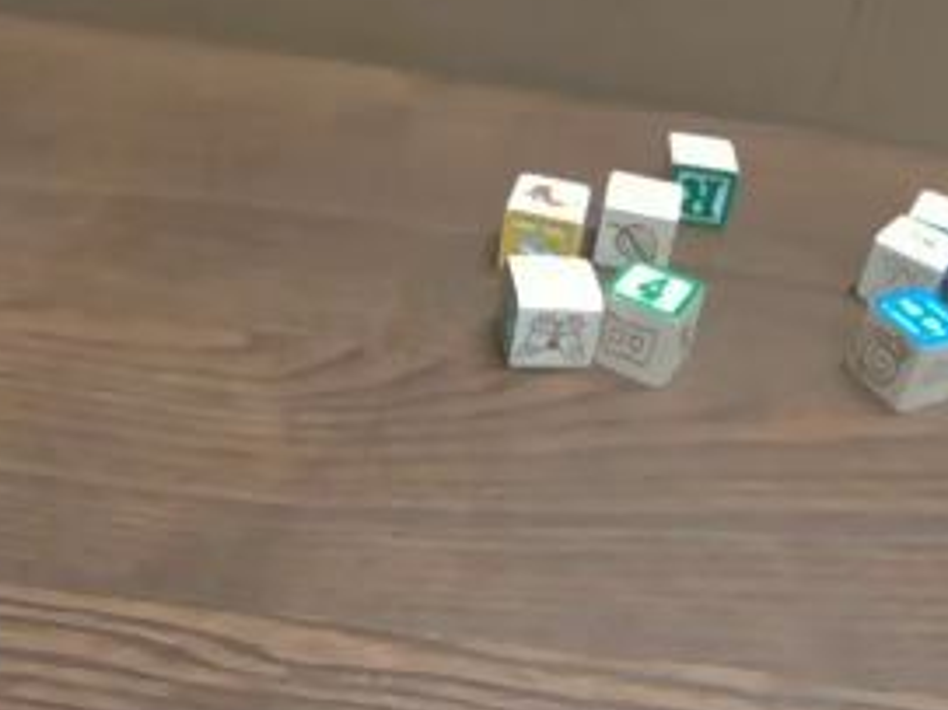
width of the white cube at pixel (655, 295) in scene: 1.2 in.
